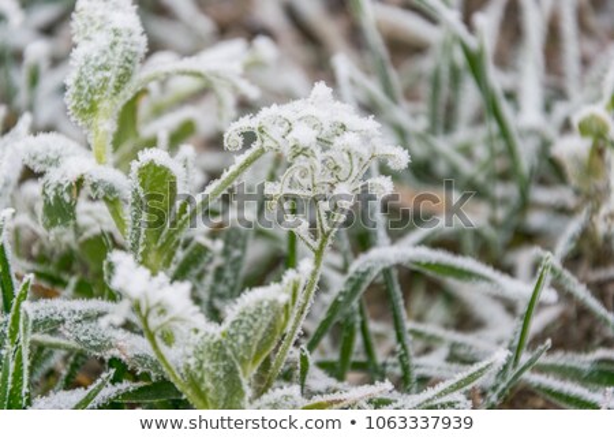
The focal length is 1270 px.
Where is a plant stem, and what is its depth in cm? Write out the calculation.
Position in the image: (298, 314)
Edges: (261, 393), (332, 231)
Size in the image = sqrt((332 - 261)^2 + (393 - 231)^2) = 177 px
Real size ≈ 2.9 cm
Depth = focal length * real size / size in the image = 1270 * 2.9 / 177 = 20.8 cm
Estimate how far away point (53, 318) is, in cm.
21.7
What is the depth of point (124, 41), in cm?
22.8
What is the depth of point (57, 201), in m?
0.220
